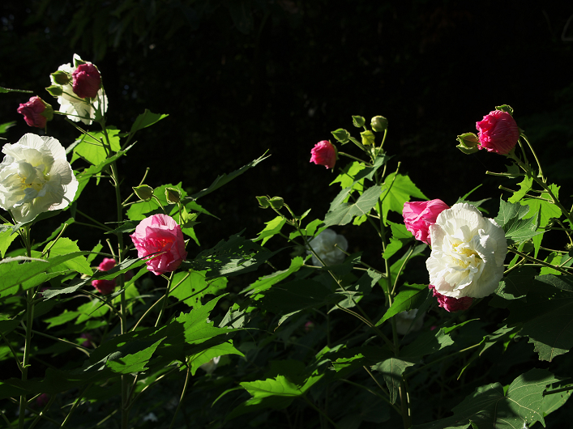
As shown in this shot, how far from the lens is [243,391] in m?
1.44

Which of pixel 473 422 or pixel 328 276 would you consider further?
pixel 328 276

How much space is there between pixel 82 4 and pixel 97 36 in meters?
0.42

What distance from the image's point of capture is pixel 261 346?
121 cm

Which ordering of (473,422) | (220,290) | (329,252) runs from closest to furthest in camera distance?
(473,422)
(220,290)
(329,252)

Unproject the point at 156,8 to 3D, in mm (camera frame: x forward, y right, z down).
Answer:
(2661, -738, -1173)

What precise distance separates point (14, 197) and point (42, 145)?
3.9 inches

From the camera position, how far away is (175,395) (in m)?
1.64

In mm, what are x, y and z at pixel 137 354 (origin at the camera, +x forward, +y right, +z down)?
(616, -196, 184)

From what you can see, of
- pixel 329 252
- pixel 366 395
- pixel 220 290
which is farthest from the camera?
pixel 329 252

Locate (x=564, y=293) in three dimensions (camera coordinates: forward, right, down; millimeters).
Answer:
(718, 423, 120)

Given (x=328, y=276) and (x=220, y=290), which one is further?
(x=328, y=276)

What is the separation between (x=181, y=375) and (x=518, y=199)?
116 centimetres

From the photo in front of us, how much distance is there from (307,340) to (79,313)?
0.74 meters

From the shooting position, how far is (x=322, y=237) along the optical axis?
5.30 ft

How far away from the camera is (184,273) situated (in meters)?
0.99

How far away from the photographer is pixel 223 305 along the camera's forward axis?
7.63ft

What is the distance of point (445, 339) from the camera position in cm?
79

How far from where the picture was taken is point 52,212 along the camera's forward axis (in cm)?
75

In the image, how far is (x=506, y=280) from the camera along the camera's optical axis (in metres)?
0.73

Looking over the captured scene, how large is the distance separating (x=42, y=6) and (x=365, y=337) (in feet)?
9.67

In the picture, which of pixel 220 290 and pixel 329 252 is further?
pixel 329 252

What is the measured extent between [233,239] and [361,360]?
320 mm
